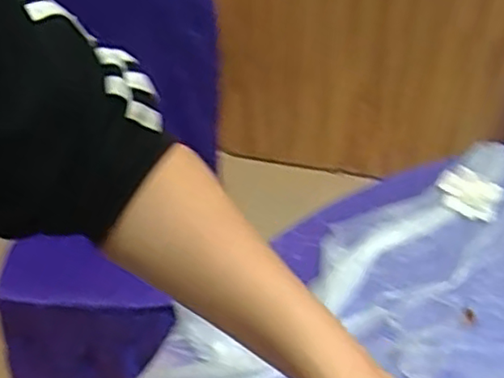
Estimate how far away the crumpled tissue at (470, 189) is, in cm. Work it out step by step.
Endpoints: (437, 179), (496, 211)
Actual size ≈ 9.3 cm
Size in pixels = sqrt((496 - 437)^2 + (211 - 179)^2) = 67 px
Focal length ≈ 620 px
Depth = focal length * actual size / size in pixels = 620 * 9.3 / 67 = 86.1 cm
